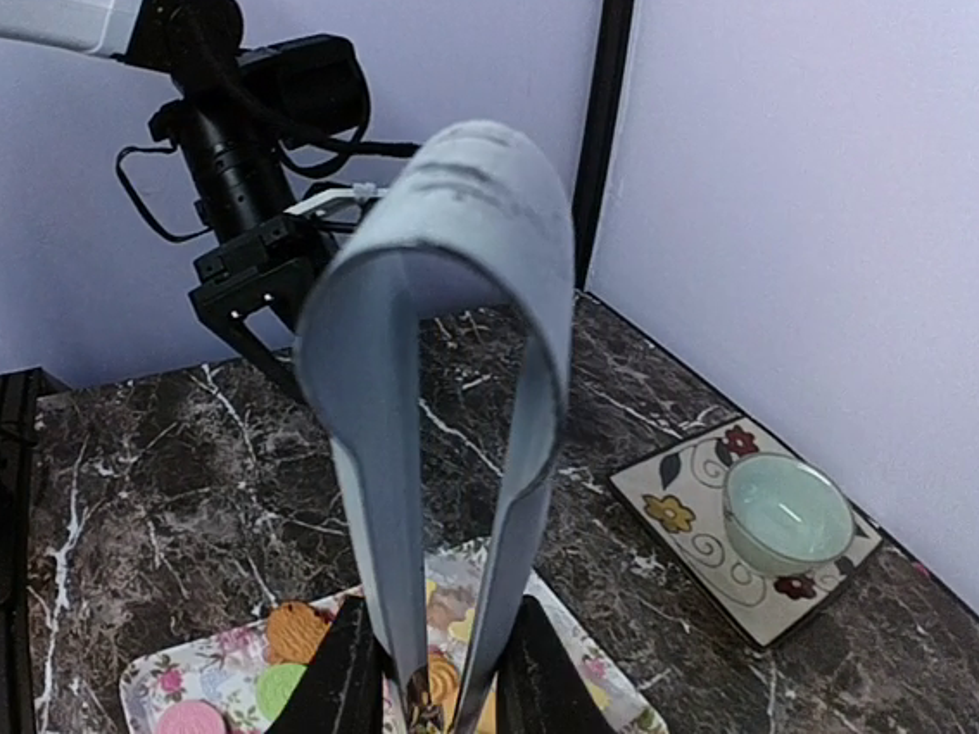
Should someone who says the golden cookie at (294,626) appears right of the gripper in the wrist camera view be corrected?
yes
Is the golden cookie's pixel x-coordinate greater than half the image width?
no
